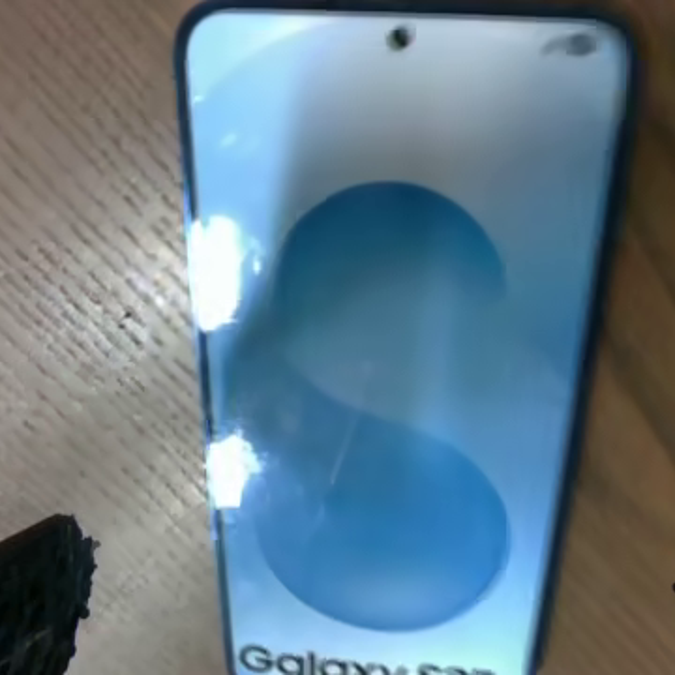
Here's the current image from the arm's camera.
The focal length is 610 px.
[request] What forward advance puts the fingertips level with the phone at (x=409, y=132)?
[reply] 0.035 meters
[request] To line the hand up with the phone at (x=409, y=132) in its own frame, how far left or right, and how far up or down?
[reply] 0.004 meters right / 0.058 meters up
